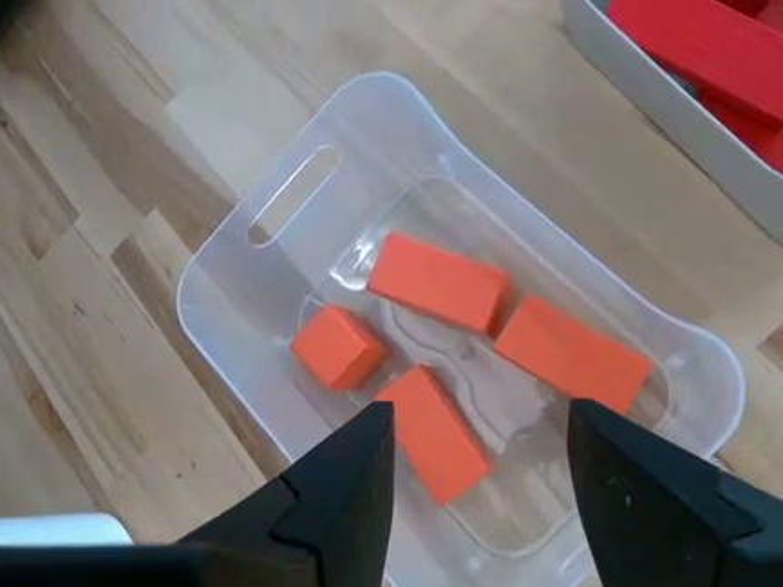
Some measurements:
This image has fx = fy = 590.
alignment move for the red block seen at [744, 62]? Measure in inches. Tell me briefly.
Shift it 4.7 inches to the right and 2.9 inches up.
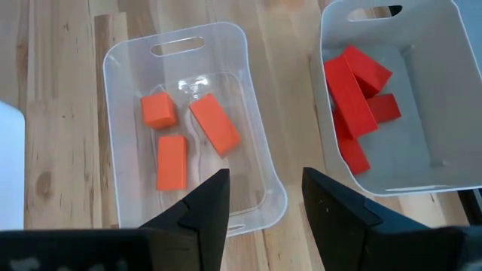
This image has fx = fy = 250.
alignment move for the red block seen at [347, 95]? Measure in inches. Tell me briefly.
Shift it 4.0 inches to the right and 0.1 inches up.
